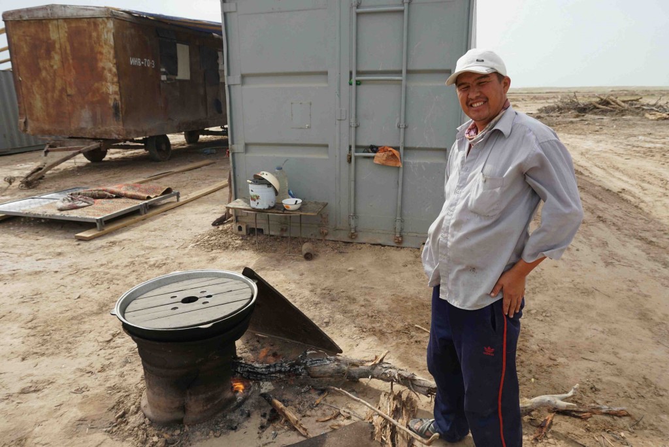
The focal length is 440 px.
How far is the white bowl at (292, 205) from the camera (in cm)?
501.2
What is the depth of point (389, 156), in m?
4.977
